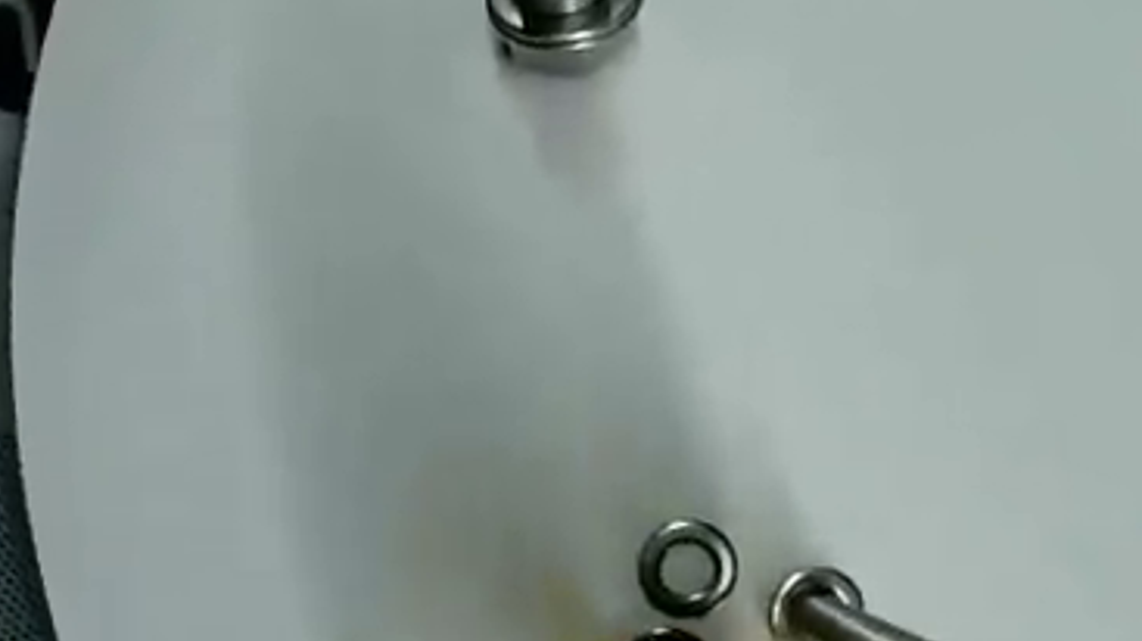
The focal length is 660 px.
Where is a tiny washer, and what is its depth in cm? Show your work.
Pixel: (689, 530)
Opposite edges: (639, 567), (735, 567)
Apparent span = 735 − 639 = 96 px
Physical span ≈ 1.9 cm
Depth = focal length × physical span / apparent span = 660 × 1.9 / 96 = 13.1 cm
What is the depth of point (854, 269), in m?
0.14
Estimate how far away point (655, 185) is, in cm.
14.1
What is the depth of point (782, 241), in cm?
13.9
